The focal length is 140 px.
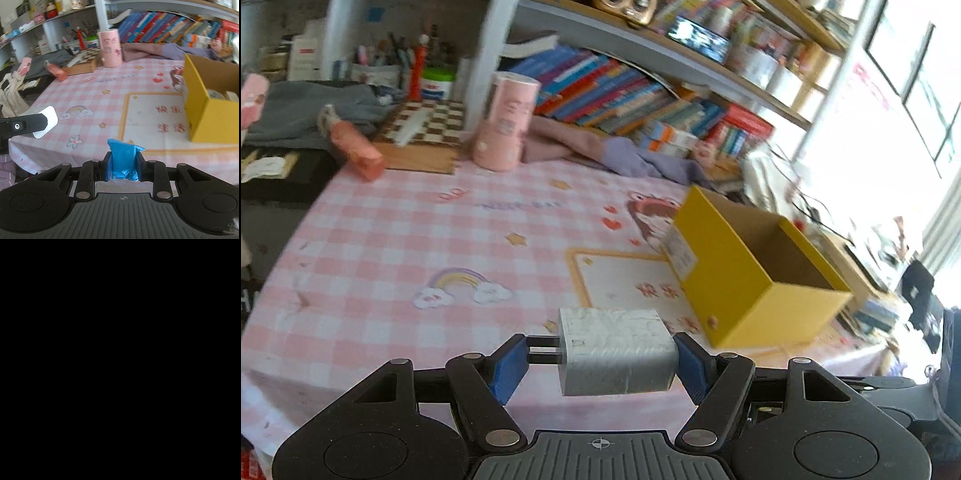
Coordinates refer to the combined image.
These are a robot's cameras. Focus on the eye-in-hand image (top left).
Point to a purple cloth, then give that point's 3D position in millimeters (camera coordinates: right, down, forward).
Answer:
(157,50), at (169, -313, 552)

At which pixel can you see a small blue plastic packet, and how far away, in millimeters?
(123, 161), 120 millimeters

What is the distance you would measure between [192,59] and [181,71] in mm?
165

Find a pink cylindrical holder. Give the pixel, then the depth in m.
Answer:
[110, 48], 0.493 m

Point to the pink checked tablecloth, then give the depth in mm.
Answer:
[100, 95], 412 mm

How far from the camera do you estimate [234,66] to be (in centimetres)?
27.8

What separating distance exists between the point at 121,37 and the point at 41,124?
2.384 ft

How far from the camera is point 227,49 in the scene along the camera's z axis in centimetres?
49.6

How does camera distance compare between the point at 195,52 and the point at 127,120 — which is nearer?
the point at 127,120

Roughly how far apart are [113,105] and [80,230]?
1.129 feet

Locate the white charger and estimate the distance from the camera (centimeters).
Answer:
(51, 118), 13.7 centimeters

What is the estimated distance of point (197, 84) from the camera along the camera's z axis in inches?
8.94

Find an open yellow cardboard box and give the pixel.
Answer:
(219, 117)

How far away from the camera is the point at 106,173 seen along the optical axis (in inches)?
3.59

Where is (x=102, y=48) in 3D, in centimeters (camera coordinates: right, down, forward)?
(-7.0, -28.5, 50.1)

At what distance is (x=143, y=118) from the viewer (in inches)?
12.67

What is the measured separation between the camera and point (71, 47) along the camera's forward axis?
0.802m

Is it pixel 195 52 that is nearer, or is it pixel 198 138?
pixel 198 138

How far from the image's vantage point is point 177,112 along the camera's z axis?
32.3cm

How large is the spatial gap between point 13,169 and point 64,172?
111.2 cm

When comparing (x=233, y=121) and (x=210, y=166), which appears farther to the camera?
(x=210, y=166)

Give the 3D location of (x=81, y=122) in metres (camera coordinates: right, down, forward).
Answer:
(-0.095, 0.007, 0.341)

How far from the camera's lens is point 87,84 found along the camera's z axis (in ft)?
1.555
